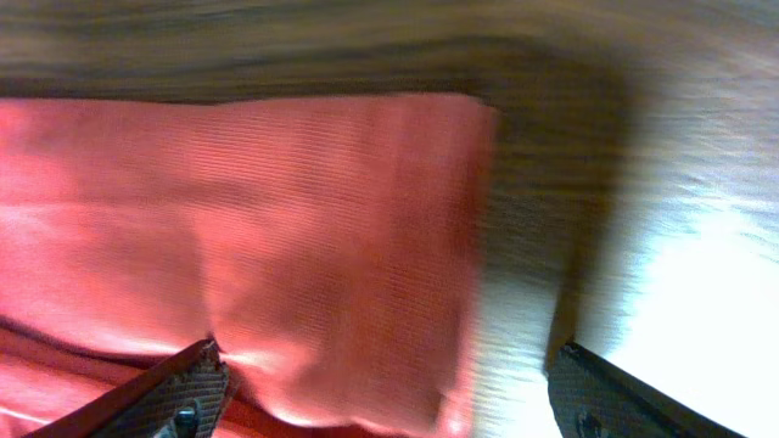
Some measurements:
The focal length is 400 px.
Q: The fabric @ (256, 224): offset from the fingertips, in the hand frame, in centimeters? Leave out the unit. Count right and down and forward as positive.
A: [-3.0, -3.1, +1.2]
